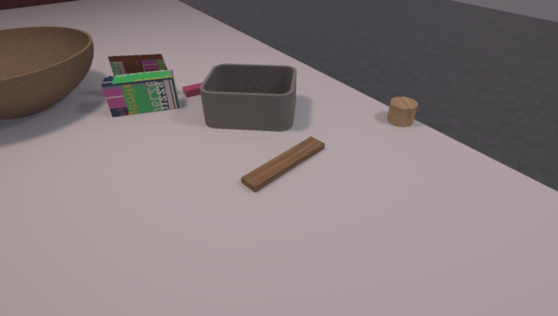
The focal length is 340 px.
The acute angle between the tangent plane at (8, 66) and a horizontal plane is 43°.
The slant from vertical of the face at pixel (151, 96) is 0°.
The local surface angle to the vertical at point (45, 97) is 40°.
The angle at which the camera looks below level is 37°.
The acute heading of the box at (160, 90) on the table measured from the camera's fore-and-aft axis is 75°.
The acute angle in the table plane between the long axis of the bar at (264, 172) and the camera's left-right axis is 44°.
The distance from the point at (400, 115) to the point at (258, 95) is 18 cm.
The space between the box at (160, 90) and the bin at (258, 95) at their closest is 5 cm.
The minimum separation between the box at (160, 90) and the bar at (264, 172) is 19 cm.
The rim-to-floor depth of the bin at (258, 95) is 5 cm.
